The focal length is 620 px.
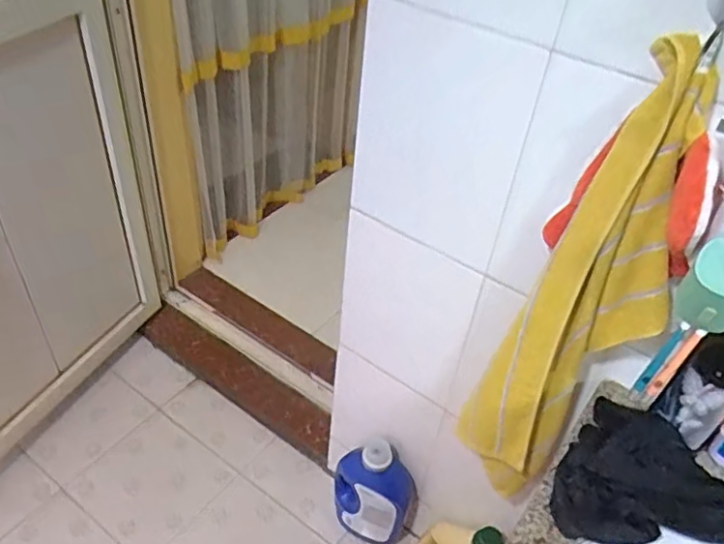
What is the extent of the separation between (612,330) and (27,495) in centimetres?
135.3

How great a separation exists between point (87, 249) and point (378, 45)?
3.305ft

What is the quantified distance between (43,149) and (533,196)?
100.4 cm

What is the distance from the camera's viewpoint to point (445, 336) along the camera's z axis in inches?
41.85

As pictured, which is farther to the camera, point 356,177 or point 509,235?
point 356,177

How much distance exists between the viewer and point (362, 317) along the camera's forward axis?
3.918ft

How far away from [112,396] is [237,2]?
123.6 cm

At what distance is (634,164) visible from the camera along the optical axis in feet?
2.164

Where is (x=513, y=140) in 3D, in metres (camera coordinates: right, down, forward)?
(0.190, -0.163, 0.795)

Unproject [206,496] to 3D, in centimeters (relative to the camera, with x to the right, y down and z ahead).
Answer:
(-39.1, 56.3, 152.2)

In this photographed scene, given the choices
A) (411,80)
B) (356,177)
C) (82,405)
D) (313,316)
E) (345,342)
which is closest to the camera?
(411,80)

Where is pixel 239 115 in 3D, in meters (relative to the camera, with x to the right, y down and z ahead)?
(-0.411, -0.520, 2.090)

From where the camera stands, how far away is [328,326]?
75.65 inches

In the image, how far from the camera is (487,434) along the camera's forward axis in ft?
3.231

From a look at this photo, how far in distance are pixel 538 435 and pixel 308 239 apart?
1.238 metres

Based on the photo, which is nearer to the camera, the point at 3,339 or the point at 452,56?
the point at 452,56

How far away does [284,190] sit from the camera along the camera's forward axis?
2.331 meters

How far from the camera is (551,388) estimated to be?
2.916ft

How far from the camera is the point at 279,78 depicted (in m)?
2.006

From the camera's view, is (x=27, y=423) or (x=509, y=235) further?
(x=27, y=423)

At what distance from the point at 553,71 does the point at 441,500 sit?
92.6cm

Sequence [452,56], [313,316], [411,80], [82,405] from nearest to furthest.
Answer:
[452,56], [411,80], [82,405], [313,316]

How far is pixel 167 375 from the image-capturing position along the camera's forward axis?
1740mm
